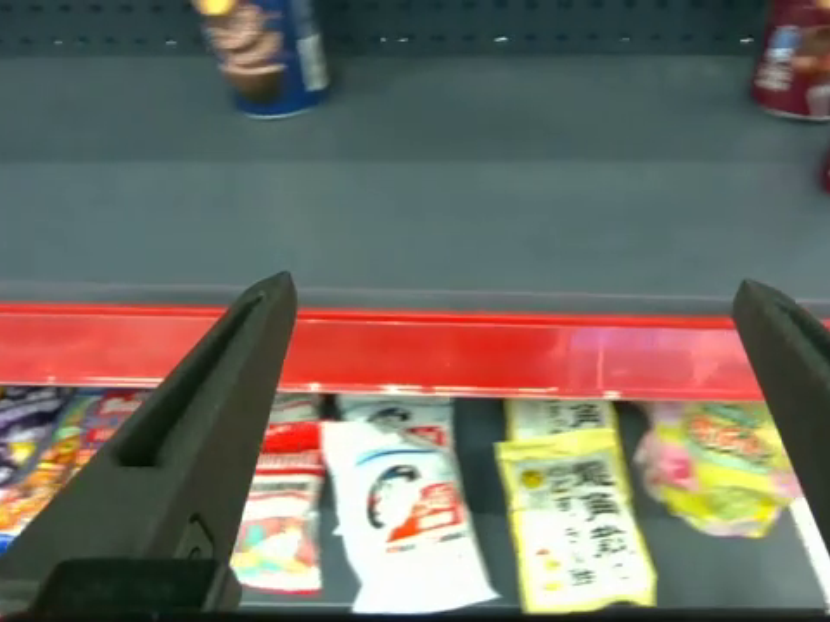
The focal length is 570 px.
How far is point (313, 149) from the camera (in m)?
0.352
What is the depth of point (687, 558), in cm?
57.8
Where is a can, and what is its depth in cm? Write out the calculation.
Location: (263, 31)
Opposite edges: (221, 63), (321, 36)
Span in the image = sqrt((321 - 221)**2 + (63 - 36)**2) = 104 px
Real span ~ 6.6 cm
Distance from the camera = focal length * real span / span in the image = 570 * 6.6 / 104 = 36.2 cm
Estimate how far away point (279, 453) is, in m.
0.619
